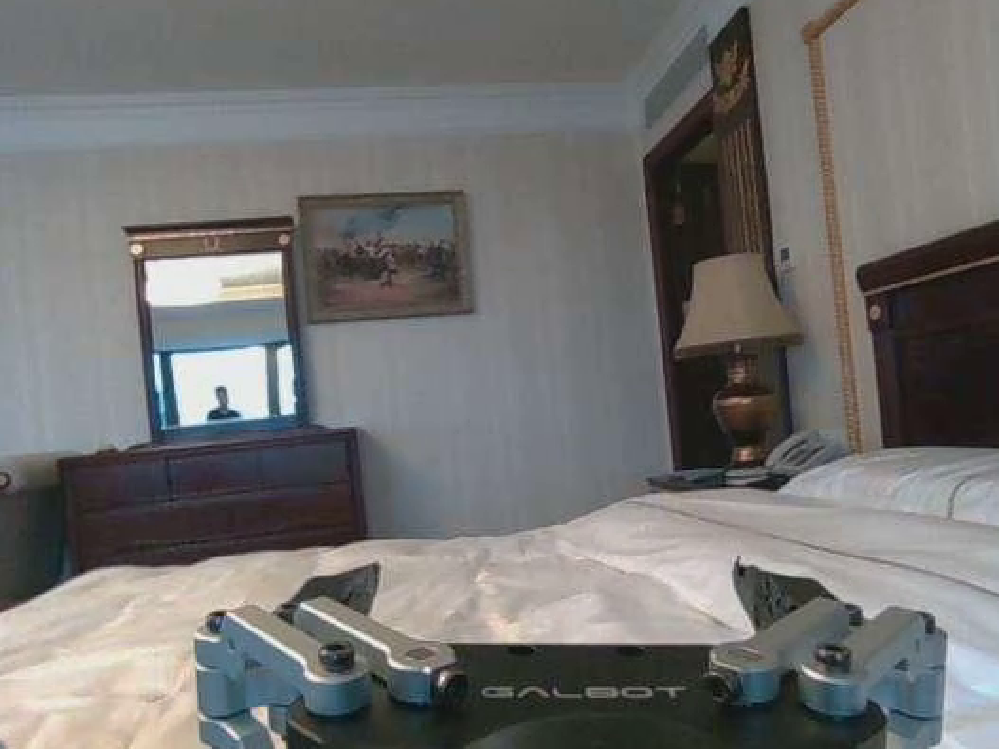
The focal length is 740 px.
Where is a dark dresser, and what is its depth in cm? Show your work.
Location: (209, 497)
Edge pixels: (65, 516), (361, 484)
Apparent size = sqrt((361 - 65)**2 + (516 - 484)**2) = 298 px
Real size ~ 114.0 cm
Depth = focal length * real size / apparent size = 740 * 114.0 / 298 = 283.1 cm
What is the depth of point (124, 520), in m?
2.903
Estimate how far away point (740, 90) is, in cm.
275.5
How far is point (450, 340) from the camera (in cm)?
363.3
